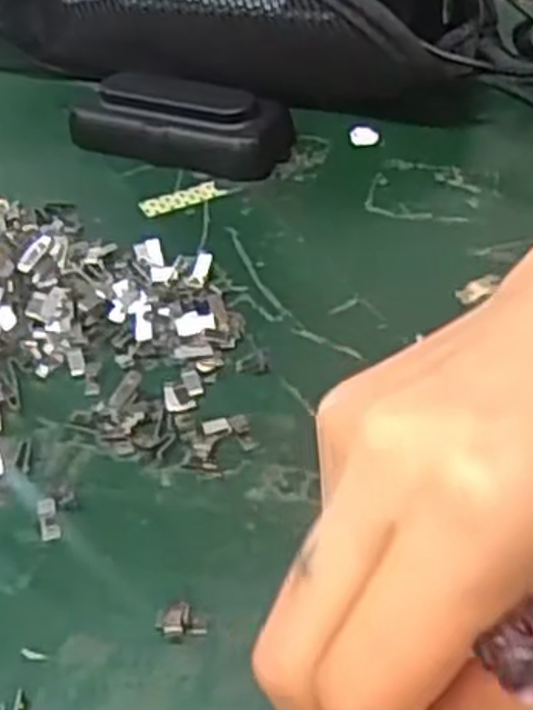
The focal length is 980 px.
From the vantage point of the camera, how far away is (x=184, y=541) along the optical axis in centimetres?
30.4

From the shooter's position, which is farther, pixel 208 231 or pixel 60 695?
pixel 208 231

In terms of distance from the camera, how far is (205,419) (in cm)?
33.7

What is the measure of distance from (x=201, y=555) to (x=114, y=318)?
11.4 centimetres

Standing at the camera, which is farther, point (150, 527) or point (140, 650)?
point (150, 527)

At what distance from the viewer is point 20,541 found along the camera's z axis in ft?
1.01

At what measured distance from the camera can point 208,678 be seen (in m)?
0.27

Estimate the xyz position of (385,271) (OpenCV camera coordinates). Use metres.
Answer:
(0.048, -0.033, 0.389)

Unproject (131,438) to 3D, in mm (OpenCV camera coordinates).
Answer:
(-44, 27, 335)

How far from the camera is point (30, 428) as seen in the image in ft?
1.13

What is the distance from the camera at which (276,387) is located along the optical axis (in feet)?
1.14

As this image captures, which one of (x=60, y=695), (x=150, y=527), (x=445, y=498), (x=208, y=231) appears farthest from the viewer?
(x=208, y=231)

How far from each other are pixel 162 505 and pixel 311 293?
4.40 inches

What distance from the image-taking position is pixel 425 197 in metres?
0.43

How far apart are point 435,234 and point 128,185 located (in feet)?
0.48

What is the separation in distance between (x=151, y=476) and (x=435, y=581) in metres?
0.17

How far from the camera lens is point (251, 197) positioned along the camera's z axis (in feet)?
1.44

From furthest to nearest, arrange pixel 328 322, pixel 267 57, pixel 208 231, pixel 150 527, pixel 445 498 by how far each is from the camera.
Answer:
1. pixel 267 57
2. pixel 208 231
3. pixel 328 322
4. pixel 150 527
5. pixel 445 498

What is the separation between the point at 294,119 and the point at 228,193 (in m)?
0.06

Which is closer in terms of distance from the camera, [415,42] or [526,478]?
[526,478]

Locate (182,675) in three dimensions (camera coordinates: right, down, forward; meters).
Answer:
(-0.021, 0.084, 0.270)

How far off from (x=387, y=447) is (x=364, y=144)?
0.32 m

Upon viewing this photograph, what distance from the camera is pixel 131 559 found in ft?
0.98
